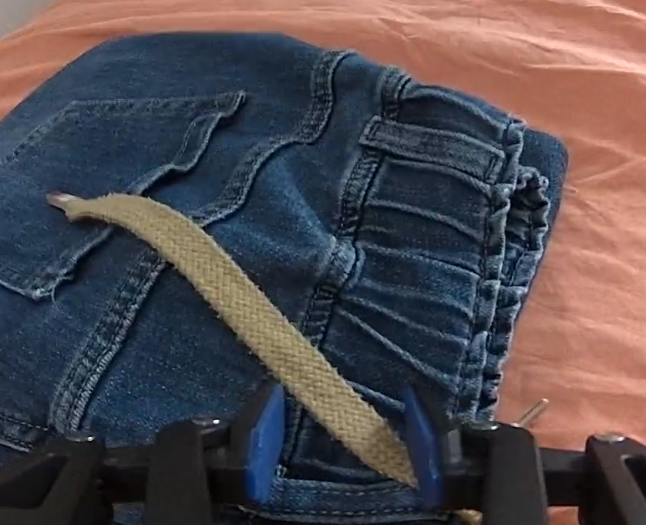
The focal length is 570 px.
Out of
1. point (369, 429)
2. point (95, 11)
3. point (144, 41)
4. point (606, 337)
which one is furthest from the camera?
point (95, 11)

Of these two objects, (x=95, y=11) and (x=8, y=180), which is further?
(x=95, y=11)

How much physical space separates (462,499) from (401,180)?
0.399ft

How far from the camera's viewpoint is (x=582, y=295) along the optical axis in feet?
0.64

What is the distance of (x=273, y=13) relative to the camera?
0.39 meters

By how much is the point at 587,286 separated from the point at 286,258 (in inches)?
4.43

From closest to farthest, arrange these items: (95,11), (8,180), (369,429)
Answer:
(369,429), (8,180), (95,11)

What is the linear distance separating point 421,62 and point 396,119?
0.12 m

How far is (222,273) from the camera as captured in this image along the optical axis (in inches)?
6.55

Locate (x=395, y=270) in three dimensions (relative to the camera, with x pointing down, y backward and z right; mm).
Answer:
(2, -168, 21)

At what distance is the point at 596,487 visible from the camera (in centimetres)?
7.6

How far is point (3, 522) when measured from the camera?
0.06 m

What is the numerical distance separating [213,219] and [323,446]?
0.09 meters

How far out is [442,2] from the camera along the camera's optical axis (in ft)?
1.22

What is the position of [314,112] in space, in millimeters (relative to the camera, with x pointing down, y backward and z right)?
(-60, -225, -3)

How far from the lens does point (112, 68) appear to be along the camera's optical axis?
31.5 cm

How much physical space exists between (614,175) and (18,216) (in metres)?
0.27

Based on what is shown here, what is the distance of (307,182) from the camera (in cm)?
19.7

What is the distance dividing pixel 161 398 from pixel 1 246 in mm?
123

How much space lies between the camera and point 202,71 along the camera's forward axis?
28.0 centimetres

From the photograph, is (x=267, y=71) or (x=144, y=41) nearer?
(x=267, y=71)

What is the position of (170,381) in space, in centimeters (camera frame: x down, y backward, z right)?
(3.3, -15.2, -4.2)

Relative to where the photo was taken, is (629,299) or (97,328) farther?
(629,299)
